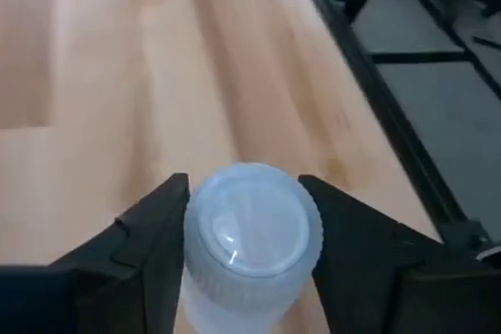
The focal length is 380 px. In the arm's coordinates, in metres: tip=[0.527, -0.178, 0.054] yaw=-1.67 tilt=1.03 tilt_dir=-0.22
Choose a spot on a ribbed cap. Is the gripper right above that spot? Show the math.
Ribbed cap: pixel (199, 247)
Where the gripper would land: (250, 193)
Offset right in the picture ≈ -0.016 m
Offset up in the picture ≈ -0.020 m
Picture right, in the arm's axes = (cos(yaw), sin(yaw)) = (cos(-1.67), sin(-1.67)) = (-0.099, -0.995)
Picture up, in the arm's axes = (-sin(yaw), cos(yaw)) = (0.995, -0.099)
Move = offset right · picture right + offset up · picture up = -0.016 · (-0.099, -0.995) + (-0.020) · (0.995, -0.099) = (-0.018, 0.018) m
Goal = tip + move = (0.527, -0.178) + (-0.018, 0.018) = (0.509, -0.160) m
Distance to move = √((-0.018)² + 0.018²) = 0.025 m
Lined up (within 0.02 m)? 0.025 ≥ 0.02, so no
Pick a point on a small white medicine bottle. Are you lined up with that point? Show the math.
Small white medicine bottle: pixel (251, 254)
Where the gripper would land: (250, 193)
Offset right in the picture ≈ -0.005 m
Offset up in the picture ≈ -0.023 m
Picture right, in the arm's axes = (cos(yaw), sin(yaw)) = (cos(-1.67), sin(-1.67)) = (-0.099, -0.995)
Picture up, in the arm's axes = (-sin(yaw), cos(yaw)) = (0.995, -0.099)
Move = offset right · picture right + offset up · picture up = -0.005 · (-0.099, -0.995) + (-0.023) · (0.995, -0.099) = (-0.022, 0.007) m
Goal = tip + move = (0.527, -0.178) + (-0.022, 0.007) = (0.505, -0.171) m
Distance to move = √((-0.022)² + 0.007²) = 0.023 m
Lined up (within 0.02 m)? 0.023 ≥ 0.02, so no
